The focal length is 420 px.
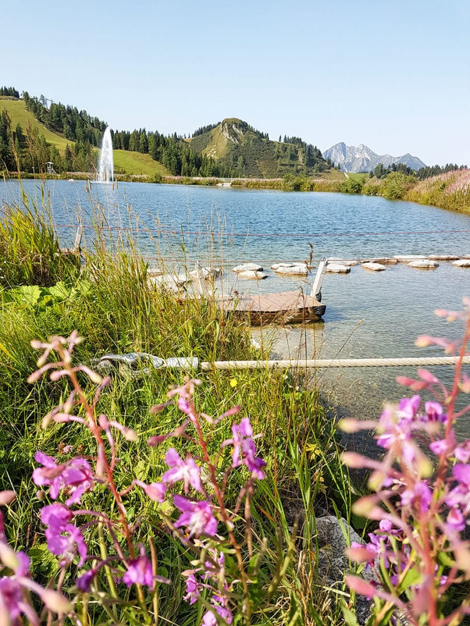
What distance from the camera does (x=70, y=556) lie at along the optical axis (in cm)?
67

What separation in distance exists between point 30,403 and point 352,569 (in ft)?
6.67

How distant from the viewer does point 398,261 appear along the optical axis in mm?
12117

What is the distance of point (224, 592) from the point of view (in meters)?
0.65

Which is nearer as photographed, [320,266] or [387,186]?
[320,266]

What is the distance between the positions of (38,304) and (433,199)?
32226mm

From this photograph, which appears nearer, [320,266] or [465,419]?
[465,419]

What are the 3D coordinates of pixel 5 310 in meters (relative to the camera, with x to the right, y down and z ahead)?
(-1.84, -0.02, 3.33)

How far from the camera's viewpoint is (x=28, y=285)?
4.05 meters

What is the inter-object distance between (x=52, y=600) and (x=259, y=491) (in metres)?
1.74

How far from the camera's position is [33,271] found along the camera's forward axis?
14.2 feet

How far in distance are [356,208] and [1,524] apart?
112 feet

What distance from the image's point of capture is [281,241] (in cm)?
1584

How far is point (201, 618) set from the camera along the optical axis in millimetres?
1347

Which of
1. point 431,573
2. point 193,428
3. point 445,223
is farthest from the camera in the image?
point 445,223

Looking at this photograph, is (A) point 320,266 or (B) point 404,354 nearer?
(B) point 404,354

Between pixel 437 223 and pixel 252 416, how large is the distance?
837 inches

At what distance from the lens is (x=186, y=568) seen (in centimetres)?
141

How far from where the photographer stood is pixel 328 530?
203 centimetres

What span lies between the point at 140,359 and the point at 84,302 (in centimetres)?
101

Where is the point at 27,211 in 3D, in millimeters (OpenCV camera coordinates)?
(-2233, -1098, 4484)

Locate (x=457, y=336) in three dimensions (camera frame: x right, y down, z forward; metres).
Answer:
(3.15, 0.33, 5.88)

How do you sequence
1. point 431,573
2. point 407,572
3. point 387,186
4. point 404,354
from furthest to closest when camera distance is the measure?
point 387,186, point 404,354, point 407,572, point 431,573
